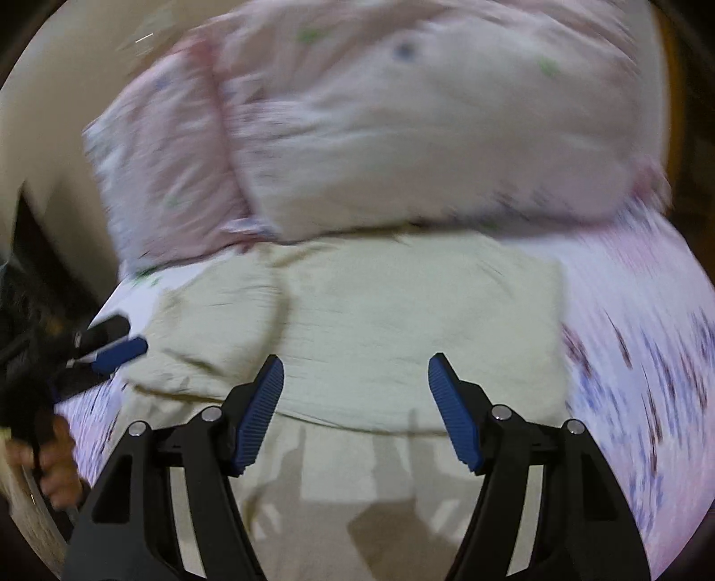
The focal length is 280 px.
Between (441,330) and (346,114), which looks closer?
(441,330)

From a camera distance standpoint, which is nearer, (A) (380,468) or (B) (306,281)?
(A) (380,468)

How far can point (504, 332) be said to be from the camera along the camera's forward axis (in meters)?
0.184

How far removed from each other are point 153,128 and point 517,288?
0.520 metres

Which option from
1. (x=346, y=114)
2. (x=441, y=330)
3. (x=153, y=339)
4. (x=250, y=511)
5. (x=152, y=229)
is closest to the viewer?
(x=250, y=511)

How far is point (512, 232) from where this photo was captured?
276 mm

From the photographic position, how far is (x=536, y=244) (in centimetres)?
25.4

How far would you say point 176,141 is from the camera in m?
0.295

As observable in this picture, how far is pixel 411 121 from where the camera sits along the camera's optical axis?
0.211 m

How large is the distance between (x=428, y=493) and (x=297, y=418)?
103 mm

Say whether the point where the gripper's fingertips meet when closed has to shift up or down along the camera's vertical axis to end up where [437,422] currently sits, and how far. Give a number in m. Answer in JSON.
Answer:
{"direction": "down", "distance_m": 0.046}

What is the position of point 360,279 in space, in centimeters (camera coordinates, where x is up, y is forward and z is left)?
(1.2, 26.7, -0.5)

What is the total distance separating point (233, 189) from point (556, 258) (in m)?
0.440

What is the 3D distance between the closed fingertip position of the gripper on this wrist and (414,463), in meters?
0.076

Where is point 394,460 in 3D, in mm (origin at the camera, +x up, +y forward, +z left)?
(-102, 144, -24)

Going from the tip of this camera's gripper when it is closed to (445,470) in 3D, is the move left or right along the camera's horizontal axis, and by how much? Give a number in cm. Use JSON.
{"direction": "right", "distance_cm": 5.2}

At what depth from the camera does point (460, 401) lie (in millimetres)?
81

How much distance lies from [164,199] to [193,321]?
21.9 cm

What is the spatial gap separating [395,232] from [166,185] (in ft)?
1.161

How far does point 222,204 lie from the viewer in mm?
372

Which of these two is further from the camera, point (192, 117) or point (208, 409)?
point (192, 117)

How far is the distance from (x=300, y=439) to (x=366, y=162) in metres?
0.248

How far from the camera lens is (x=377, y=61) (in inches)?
7.44

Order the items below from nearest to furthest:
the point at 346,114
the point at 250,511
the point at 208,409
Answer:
the point at 208,409 → the point at 250,511 → the point at 346,114

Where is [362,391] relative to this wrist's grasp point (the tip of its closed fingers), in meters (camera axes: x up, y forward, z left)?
(-0.033, 0.055, -0.004)

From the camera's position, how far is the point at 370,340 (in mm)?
214

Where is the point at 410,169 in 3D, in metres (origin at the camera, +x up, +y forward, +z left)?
(0.120, 0.244, -0.052)
